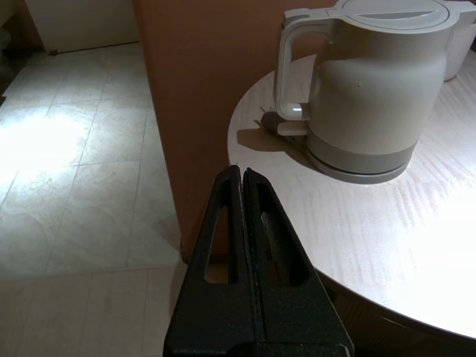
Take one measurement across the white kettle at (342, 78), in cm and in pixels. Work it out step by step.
Physical span: about 17.2 cm
Edge pixels: (277, 64), (436, 98)
Apparent span = sqrt((436 - 277)^2 + (98 - 64)^2) = 163 px
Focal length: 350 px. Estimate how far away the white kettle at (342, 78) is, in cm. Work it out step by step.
Distance from the camera = focal length * physical span / apparent span = 350 * 17.2 / 163 = 36.9 cm
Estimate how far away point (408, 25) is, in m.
0.321
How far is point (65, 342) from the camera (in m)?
1.078
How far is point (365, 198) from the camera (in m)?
0.420
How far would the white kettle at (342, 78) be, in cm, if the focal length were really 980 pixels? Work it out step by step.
Distance from the camera = focal length * physical span / apparent span = 980 * 17.2 / 163 = 103.4 cm
